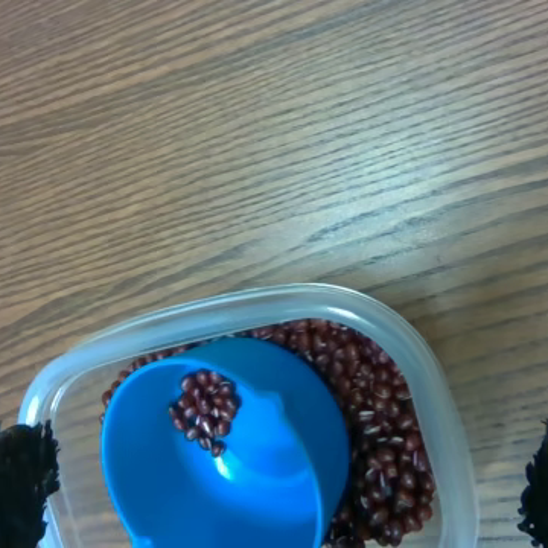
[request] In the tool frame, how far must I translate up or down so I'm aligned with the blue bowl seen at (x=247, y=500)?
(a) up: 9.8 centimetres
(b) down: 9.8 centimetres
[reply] b
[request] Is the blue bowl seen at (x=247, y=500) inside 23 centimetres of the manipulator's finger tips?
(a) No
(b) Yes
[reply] b
